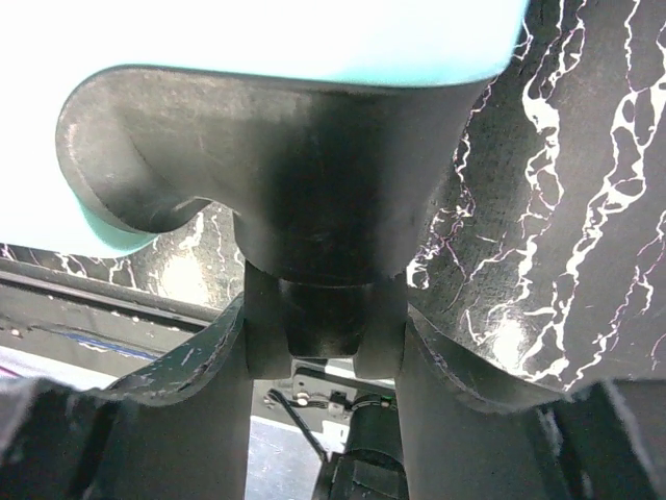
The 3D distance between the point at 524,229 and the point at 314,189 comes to 26.3 centimeters.
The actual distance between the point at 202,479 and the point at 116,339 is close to 47.7 centimeters.
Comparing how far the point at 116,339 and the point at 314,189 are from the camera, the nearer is the point at 314,189.
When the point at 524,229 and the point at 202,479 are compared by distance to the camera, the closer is the point at 202,479.
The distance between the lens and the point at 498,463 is 6.3 centimeters.
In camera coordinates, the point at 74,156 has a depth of 7.0 centimeters.
